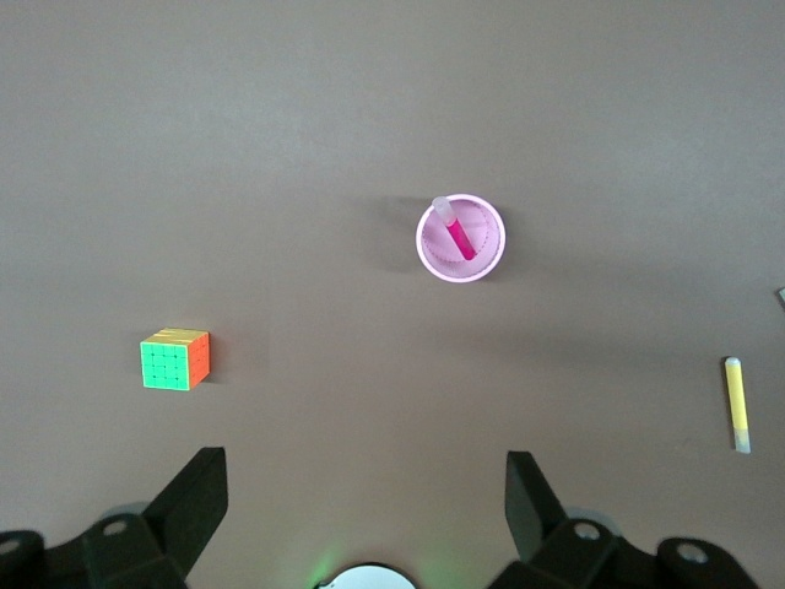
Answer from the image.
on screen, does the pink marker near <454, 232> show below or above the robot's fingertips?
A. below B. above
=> B. above
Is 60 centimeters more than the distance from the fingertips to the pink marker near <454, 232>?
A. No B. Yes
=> B. Yes
